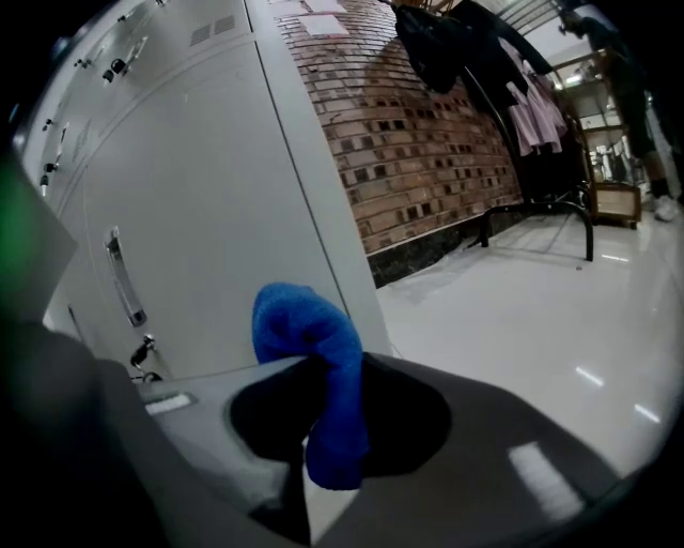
With the door seen at (202, 203) set to zero depth, the brick wall seen at (428, 138) sits at 0.441 meters.
From the viewpoint of this photo, the point at (283, 140) is 0.100 meters away.
Relative to the camera, the blue cloth seen at (343, 377) sits at a depth of 0.088 meters.
The point at (324, 213) is at a depth of 0.118 meters.
